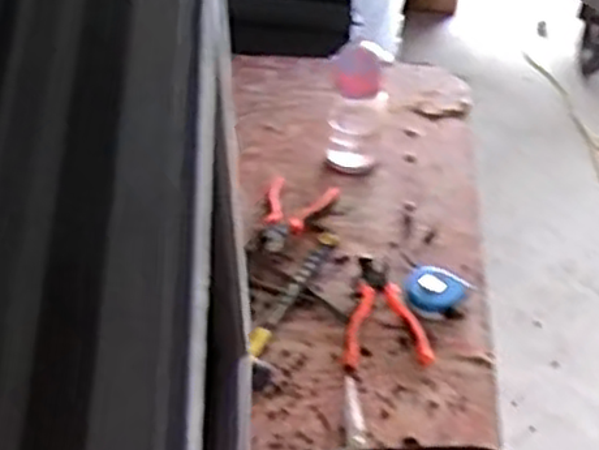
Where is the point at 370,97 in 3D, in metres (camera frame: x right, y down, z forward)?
(0.100, -0.180, 1.224)

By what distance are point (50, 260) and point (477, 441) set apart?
71.4 centimetres

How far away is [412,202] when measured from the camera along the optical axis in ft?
4.02

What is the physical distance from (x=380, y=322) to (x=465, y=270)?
151 millimetres

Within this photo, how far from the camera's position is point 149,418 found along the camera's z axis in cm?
24.8

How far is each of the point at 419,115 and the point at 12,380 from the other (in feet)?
3.89

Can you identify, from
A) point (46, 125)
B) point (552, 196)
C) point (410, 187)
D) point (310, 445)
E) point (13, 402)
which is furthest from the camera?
point (552, 196)

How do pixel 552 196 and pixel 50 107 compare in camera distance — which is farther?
pixel 552 196

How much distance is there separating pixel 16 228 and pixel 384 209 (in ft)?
3.16

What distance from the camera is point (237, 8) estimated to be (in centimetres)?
177.4

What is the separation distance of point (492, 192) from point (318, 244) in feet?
4.22

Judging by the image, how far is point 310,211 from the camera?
1.19m

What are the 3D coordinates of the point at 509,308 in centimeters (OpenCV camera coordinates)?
(50.7, 20.1, 210.7)

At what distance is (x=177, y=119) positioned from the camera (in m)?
0.31

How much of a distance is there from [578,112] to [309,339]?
2023 millimetres

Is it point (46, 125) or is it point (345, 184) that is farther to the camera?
point (345, 184)

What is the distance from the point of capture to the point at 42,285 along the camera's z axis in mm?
271

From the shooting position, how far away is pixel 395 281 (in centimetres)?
108.2

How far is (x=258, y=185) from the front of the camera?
1.24m

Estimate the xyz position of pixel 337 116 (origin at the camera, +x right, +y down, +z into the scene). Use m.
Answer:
(0.056, -0.160, 1.281)

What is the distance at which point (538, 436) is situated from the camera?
1.86m

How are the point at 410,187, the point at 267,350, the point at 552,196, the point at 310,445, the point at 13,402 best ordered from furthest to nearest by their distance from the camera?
1. the point at 552,196
2. the point at 410,187
3. the point at 267,350
4. the point at 310,445
5. the point at 13,402

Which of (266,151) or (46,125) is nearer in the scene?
(46,125)
